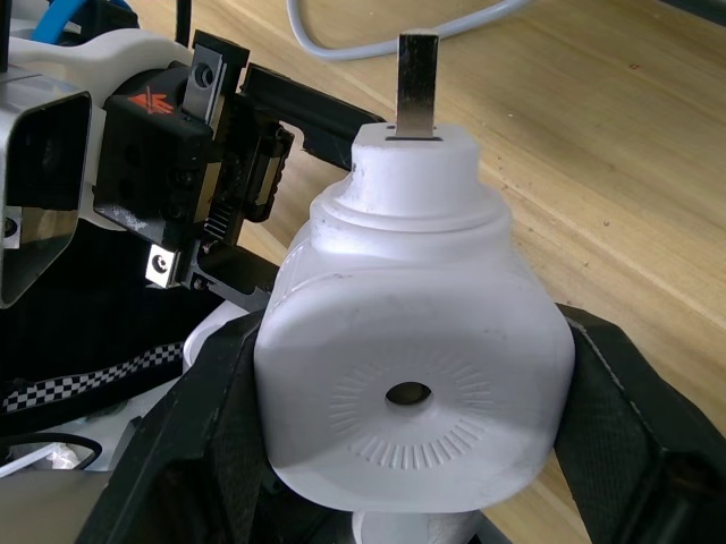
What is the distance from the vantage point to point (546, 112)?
0.22m

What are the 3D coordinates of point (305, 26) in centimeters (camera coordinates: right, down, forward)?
(-4.1, -16.6, 30.2)

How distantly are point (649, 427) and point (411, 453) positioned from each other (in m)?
0.04

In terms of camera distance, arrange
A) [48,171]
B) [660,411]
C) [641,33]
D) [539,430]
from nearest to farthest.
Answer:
[660,411] → [539,430] → [48,171] → [641,33]

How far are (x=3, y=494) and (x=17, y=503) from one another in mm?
14

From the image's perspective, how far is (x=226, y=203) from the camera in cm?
15.7

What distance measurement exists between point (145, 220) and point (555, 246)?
19.2 centimetres

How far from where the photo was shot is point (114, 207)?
13.5 cm

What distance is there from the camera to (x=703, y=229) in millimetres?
193

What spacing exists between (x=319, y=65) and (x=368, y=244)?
266 mm

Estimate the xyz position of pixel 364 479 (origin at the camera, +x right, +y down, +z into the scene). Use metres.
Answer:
(0.000, 0.042, 0.088)

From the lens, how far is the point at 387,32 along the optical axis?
0.27 m

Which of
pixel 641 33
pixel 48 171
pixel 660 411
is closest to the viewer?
pixel 660 411

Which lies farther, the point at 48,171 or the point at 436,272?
the point at 48,171

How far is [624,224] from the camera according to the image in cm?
21.1

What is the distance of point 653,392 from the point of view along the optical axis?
0.208ft

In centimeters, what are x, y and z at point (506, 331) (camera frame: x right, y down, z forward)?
(2.3, 1.0, 7.2)

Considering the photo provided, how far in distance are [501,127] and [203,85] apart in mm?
164

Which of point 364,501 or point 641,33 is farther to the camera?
point 641,33

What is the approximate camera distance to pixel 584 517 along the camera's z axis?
0.07 meters

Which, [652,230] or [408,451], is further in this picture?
[652,230]

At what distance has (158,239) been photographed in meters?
0.14
